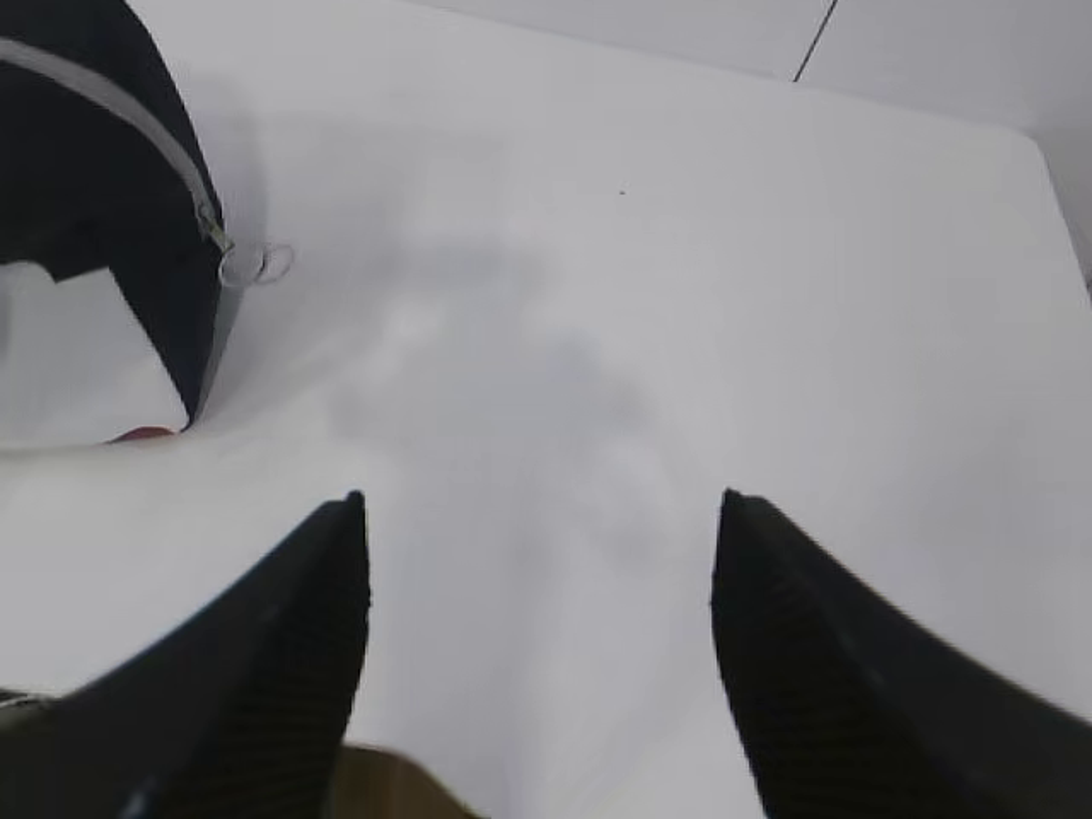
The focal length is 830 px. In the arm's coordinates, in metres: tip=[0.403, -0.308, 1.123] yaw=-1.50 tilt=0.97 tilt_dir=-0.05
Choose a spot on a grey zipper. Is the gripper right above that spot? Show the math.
Grey zipper: pixel (70, 75)
Going straight down, the gripper lands at: (420, 779)
Gap right in the image ≈ -0.157 m
Gap up in the image ≈ 0.232 m
Image right, in the arm's axes = (cos(yaw), sin(yaw)) = (cos(-1.50), sin(-1.50)) = (0.071, -0.997)
Image up, in the arm's axes = (-sin(yaw), cos(yaw)) = (0.997, 0.071)
Move = gap right × image right + gap up × image up = -0.157 × (0.071, -0.997) + 0.232 × (0.997, 0.071) = (0.220, 0.173) m
New position = tip + move = (0.403, -0.308) + (0.220, 0.173) = (0.623, -0.135) m
Length of the move = √(0.220² + 0.173²) = 0.280 m
Lined up (within 0.02 m)? 0.280 ≥ 0.02, so no
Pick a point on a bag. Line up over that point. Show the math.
Bag: pixel (115, 246)
Going straight down, the gripper lands at: (420, 779)
Gap right in the image ≈ -0.149 m
Gap up in the image ≈ 0.201 m
Image right, in the arm's axes = (cos(yaw), sin(yaw)) = (cos(-1.50), sin(-1.50)) = (0.071, -0.997)
Image up, in the arm's axes = (-sin(yaw), cos(yaw)) = (0.997, 0.071)
Move = gap right × image right + gap up × image up = -0.149 × (0.071, -0.997) + 0.201 × (0.997, 0.071) = (0.190, 0.163) m
New position = tip + move = (0.403, -0.308) + (0.190, 0.163) = (0.593, -0.145) m
Length of the move = √(0.190² + 0.163²) = 0.250 m
Lined up before moving (within 0.02 m)? 0.250 ≥ 0.02, so no
